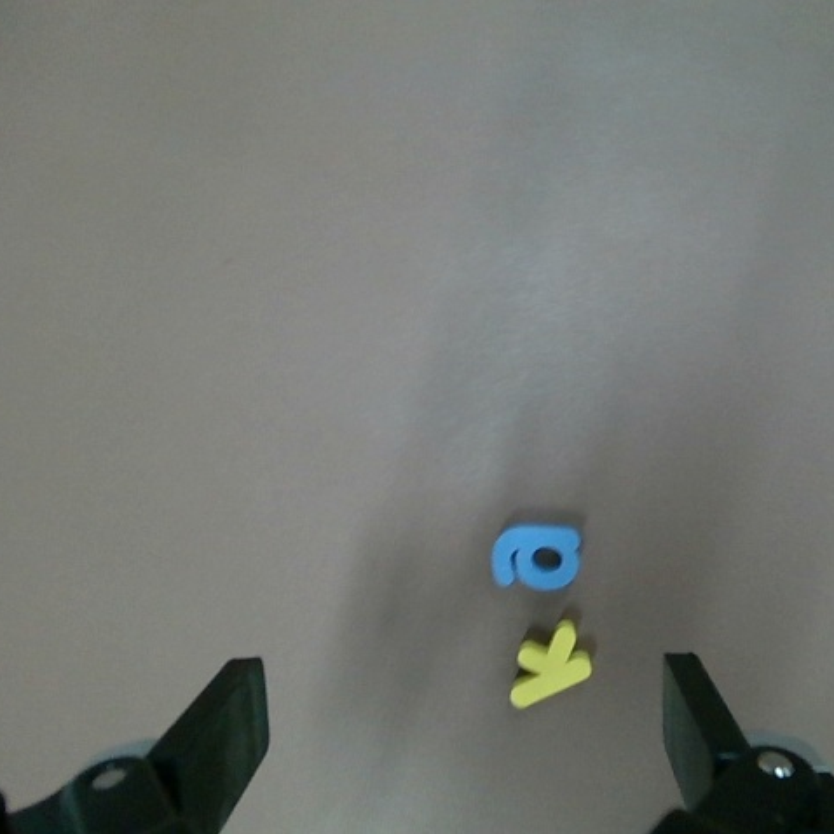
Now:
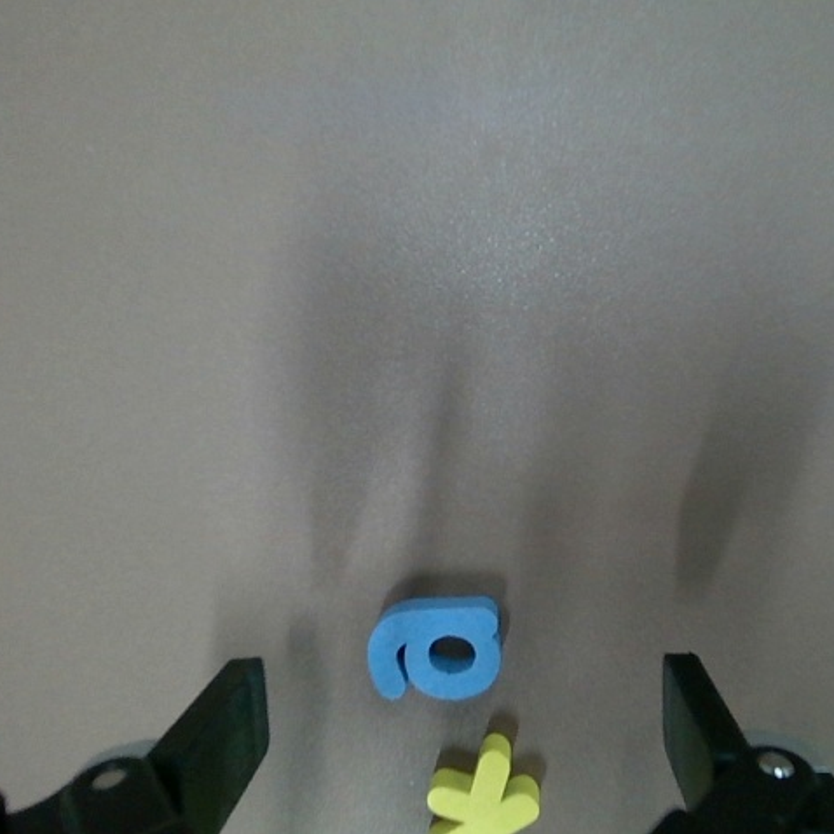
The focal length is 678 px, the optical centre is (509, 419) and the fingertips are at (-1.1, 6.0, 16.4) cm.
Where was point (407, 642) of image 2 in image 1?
[519, 549]
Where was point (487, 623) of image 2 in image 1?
[572, 541]
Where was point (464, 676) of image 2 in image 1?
[553, 574]
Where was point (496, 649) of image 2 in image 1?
[576, 559]
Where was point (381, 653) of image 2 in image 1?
[500, 554]
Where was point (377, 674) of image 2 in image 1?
[496, 568]
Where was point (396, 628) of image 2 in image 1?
[513, 539]
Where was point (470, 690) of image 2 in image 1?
[556, 584]
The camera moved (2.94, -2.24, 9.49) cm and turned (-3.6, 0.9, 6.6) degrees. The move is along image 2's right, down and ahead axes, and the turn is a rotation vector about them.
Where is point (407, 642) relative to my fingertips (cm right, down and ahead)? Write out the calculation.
Same point in image 1: (519, 549)
Lens distortion: small
Without the rotation = (519, 549) rotated by (3.6, -0.9, -6.6) degrees = (521, 504)
Parallax in y = 504 − 642 = -138 px
Pixels from centre = 504 − 419 = 85 px
Depth = (focal length × move down − pixels from centre × move ahead) / parallax = (678 × (-2.24) − 85 × 9.49) / (-138) = (-1518.72 − 806.65) / (-138) = -2325.37 / (-138) = 16.9 cm
Right of the camera = (x − centre x) × depth / focal length = (407 − 509) × 16.9 / 678 = -2.5 cm
Down from the camera = (y − centre y) × depth / focal length = (642 − 419) × 16.9 / 678 = 5.6 cm
From the fingertips = (right, down, depth) − fingertips = (-2.5, 5.6, 16.9) − (-1.1, 6.0, 16.4) = (-1.4, -0.4, 0.5) cm
Between the fingers? maybe
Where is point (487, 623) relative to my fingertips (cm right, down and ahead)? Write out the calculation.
Same point in image 1: (572, 541)
Lens distortion: small
Without the rotation = (572, 541) rotated by (3.6, -0.9, -6.6) degrees = (572, 490)
Parallax in y = 490 − 623 = -133 px
Pixels from centre = 490 − 419 = 71 px
Depth = (focal length × move down − pixels from centre × move ahead) / parallax = (678 × (-2.24) − 71 × 9.49) / (-133) = (-1518.72 − 673.79) / (-133) = -2192.51 / (-133) = 16.5 cm
Right of the camera = (x − centre x) × depth / focal length = (487 − 509) × 16.5 / 678 = -0.5 cm
Down from the camera = (y − centre y) × depth / focal length = (623 − 419) × 16.5 / 678 = 5.0 cm
From the fingertips = (right, down, depth) − fingertips = (-0.5, 5.0, 16.5) − (-1.1, 6.0, 16.4) = (0.6, -1.0, 0.1) cm
Between the fingers? yes
